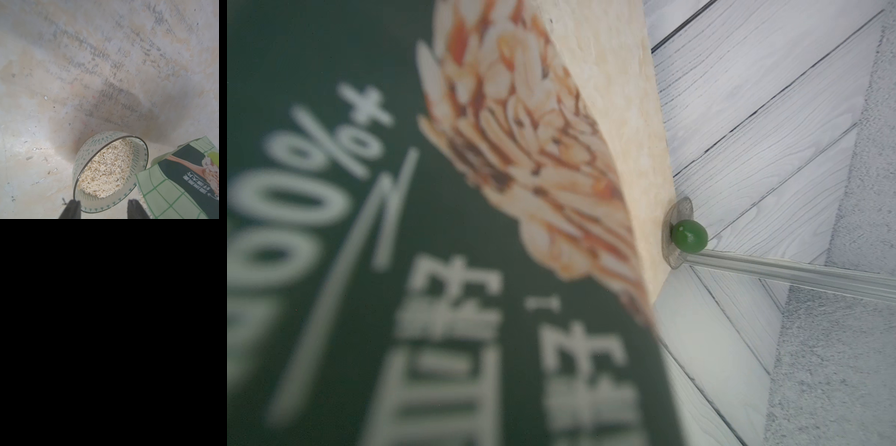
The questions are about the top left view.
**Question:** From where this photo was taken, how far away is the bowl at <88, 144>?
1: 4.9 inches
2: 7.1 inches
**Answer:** 2

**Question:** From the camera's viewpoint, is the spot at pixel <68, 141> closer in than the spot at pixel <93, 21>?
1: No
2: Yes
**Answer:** 1

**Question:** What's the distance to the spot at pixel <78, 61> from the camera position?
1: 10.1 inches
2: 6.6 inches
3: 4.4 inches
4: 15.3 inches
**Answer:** 2

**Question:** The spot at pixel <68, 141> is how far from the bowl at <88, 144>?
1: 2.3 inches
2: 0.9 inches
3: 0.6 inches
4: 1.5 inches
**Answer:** 4

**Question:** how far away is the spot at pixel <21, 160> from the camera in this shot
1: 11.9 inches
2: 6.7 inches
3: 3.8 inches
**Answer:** 2

